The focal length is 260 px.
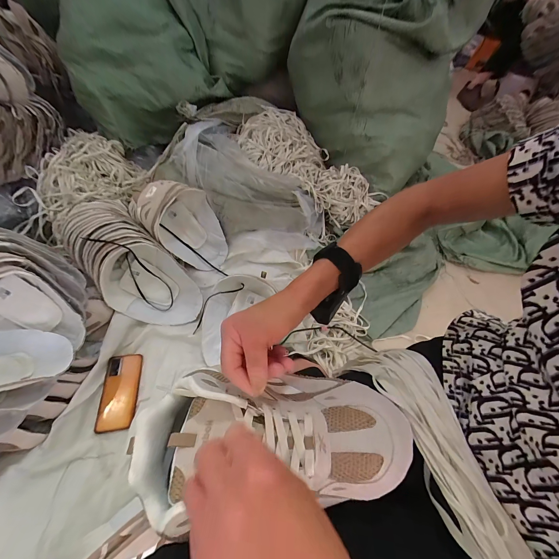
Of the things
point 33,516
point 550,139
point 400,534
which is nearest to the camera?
point 550,139

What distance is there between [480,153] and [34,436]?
1898 millimetres

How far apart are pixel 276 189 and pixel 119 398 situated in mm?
672

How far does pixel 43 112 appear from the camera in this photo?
0.80 m

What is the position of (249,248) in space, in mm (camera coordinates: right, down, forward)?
(-97, -99, 836)

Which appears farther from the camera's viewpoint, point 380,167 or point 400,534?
point 380,167

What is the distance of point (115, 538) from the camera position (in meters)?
0.36

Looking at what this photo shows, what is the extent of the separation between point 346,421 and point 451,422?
11.0cm

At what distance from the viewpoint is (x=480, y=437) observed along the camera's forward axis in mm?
261

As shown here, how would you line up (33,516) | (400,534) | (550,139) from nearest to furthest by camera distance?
1. (550,139)
2. (400,534)
3. (33,516)

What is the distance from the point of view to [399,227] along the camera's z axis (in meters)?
0.29

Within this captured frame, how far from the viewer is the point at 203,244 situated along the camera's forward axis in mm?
809

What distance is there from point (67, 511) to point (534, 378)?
74.5 cm

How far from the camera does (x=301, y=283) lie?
26.6 cm

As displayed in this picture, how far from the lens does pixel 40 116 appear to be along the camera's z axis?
788 mm

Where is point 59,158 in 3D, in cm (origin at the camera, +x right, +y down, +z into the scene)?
(-66.0, -36.3, 77.7)

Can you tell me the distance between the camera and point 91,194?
2.485ft

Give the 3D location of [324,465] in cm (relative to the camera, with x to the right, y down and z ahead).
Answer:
(4.0, 16.6, 23.1)

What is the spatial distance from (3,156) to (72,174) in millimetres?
172

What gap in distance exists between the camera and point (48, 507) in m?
0.48

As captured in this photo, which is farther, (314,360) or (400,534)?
(314,360)

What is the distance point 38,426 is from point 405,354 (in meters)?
0.74
